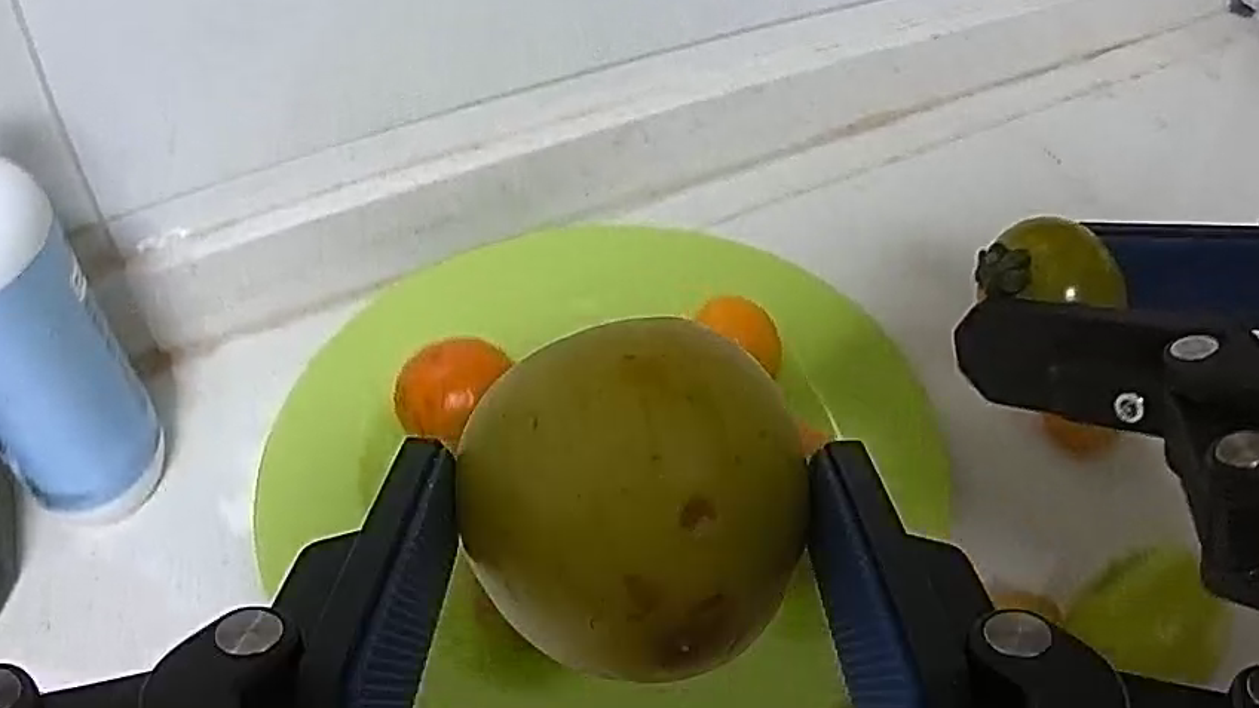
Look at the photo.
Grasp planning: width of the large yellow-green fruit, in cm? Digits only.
4.3

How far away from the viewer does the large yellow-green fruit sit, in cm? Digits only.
10.1

